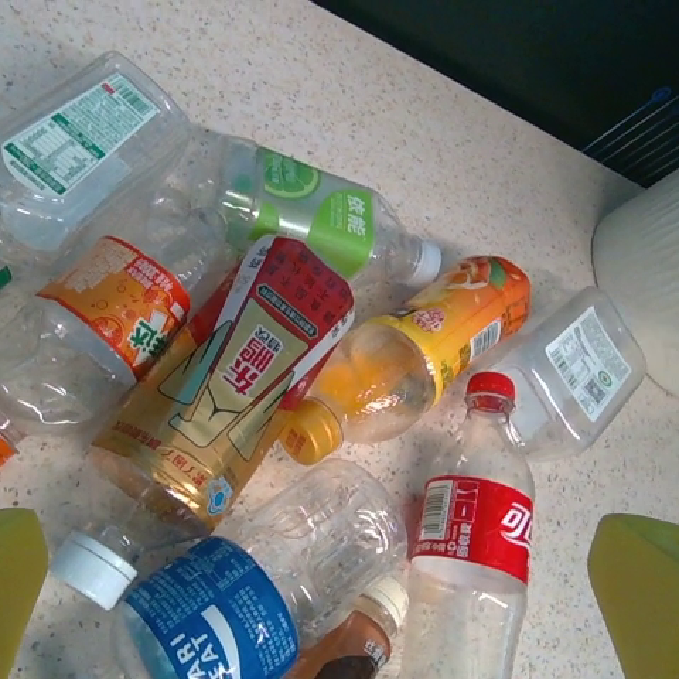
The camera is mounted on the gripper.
the brown tea bottle along-axis offset from the jaw tips = 8.7 cm
L/R of the white cap at (96, 572) w.r.t. gripper = left
forward TCP travel left to the white cap at (96, 572) = 7.1 cm
fingertip aim correction toward the brown tea bottle = right 1.8 cm, then down 16.3 cm
